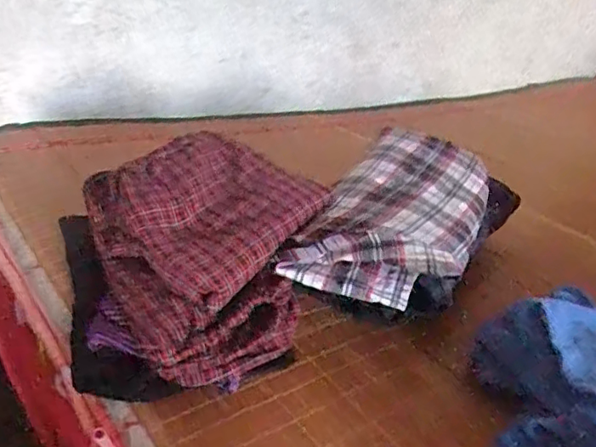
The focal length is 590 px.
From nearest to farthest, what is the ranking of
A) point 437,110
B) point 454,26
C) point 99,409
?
point 99,409
point 454,26
point 437,110

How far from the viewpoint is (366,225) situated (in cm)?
55.6

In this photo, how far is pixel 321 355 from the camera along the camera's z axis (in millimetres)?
573

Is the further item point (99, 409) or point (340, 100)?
point (340, 100)

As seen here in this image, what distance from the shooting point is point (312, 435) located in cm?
47.7

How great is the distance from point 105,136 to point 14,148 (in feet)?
0.528

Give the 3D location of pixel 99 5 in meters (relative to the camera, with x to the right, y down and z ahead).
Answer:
(-0.411, -0.450, 1.216)

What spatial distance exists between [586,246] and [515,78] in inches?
46.81

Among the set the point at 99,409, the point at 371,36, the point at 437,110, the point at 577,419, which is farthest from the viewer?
the point at 437,110

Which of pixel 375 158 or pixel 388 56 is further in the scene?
pixel 388 56

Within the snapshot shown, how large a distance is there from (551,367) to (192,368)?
29.6 centimetres

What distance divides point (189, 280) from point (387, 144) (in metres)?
0.304

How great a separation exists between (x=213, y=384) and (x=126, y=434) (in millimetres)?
81

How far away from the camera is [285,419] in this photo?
487 mm

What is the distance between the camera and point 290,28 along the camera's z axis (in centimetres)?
132.6

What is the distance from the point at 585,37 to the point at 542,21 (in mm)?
246

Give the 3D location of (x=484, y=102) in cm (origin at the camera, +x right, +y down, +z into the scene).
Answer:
(57.3, -37.3, 181.0)

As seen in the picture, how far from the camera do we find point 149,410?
19.35 inches

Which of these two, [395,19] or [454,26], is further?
[454,26]

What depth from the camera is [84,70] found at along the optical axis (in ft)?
4.148

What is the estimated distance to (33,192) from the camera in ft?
3.619

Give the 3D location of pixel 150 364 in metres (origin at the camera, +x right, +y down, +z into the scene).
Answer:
(-0.122, 0.117, 0.489)

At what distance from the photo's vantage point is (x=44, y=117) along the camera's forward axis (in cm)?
132.3
